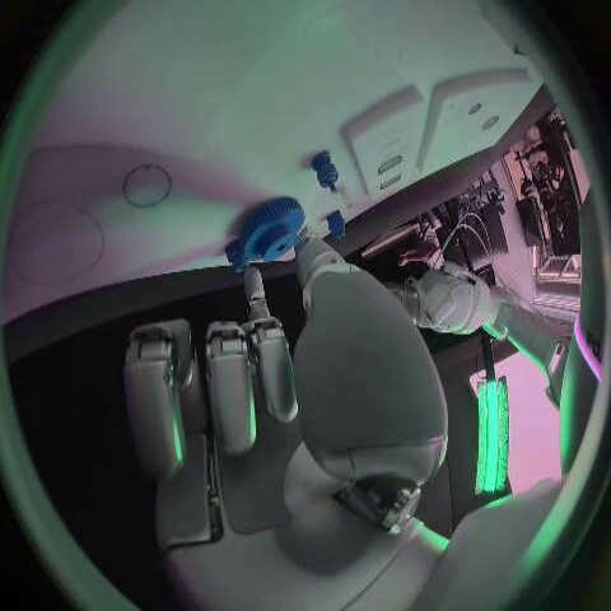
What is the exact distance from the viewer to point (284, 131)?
0.229 ft

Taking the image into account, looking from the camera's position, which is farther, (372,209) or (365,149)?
(372,209)

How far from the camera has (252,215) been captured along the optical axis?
0.417ft

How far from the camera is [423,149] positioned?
10.9 centimetres

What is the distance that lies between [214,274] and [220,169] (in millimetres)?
157

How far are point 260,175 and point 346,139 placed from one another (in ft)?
0.19

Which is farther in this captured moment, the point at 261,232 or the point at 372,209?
the point at 372,209

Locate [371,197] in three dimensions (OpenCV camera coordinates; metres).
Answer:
(0.090, -0.110, 0.193)

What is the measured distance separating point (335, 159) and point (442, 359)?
2876 millimetres

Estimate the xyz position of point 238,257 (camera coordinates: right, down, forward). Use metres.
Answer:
(-0.059, -0.036, 0.153)

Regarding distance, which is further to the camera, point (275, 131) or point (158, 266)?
point (158, 266)

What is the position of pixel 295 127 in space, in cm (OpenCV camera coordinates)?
(-0.3, -7.3, 7.0)

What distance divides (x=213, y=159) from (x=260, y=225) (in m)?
0.06

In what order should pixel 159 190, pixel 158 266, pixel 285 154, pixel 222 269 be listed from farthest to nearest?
pixel 222 269, pixel 158 266, pixel 285 154, pixel 159 190

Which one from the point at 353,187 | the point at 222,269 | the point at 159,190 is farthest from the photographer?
the point at 222,269

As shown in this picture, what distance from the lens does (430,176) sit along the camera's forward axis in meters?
0.18

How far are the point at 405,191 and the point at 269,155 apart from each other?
232 mm

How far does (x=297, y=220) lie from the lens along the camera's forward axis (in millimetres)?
141

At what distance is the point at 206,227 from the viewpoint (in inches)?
4.34

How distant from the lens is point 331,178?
100 millimetres

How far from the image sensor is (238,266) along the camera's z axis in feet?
0.52

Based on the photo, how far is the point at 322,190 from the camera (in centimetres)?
14.1

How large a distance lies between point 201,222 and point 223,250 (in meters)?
0.06
